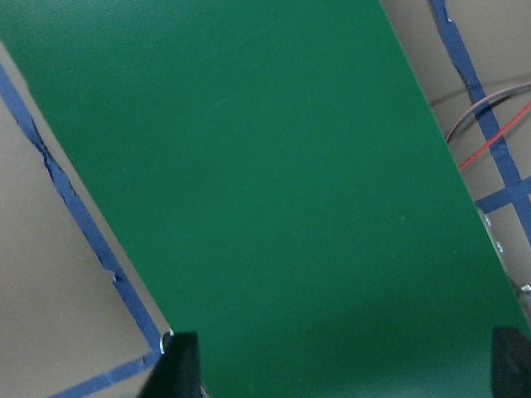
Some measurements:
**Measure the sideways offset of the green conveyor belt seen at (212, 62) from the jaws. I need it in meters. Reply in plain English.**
0.051 m left or so.

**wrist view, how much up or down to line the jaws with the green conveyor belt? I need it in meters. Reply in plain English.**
Moving 0.096 m up aligns it.

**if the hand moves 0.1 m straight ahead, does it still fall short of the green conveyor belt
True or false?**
False

